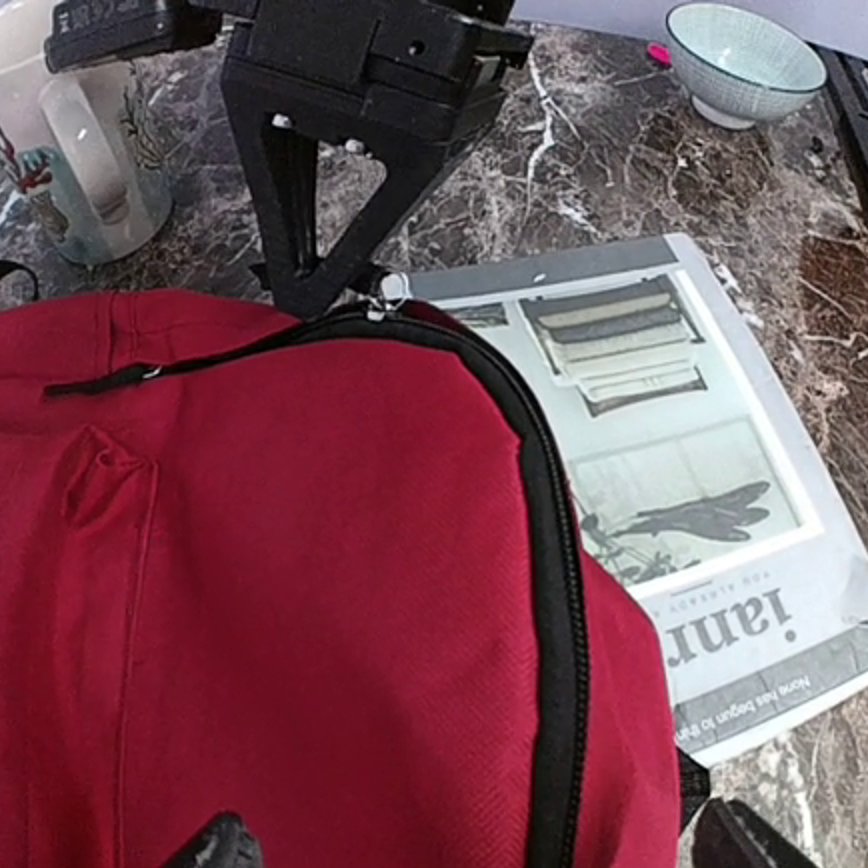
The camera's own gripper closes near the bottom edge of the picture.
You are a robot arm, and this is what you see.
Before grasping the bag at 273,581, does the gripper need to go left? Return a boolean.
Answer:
True
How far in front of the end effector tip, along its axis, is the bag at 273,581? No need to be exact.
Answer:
Around 10 centimetres.
